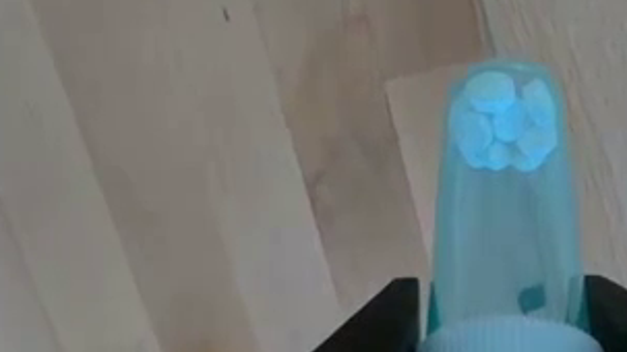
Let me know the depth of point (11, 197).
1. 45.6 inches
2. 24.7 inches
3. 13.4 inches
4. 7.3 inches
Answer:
3.
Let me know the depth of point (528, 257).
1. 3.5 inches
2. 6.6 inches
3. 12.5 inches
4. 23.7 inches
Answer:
1.
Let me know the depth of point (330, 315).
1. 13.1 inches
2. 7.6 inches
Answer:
1.
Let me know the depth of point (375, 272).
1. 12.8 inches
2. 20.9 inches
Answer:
1.
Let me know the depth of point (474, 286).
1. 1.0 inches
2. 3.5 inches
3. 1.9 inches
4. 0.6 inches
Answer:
2.
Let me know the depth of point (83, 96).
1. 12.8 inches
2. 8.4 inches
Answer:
1.
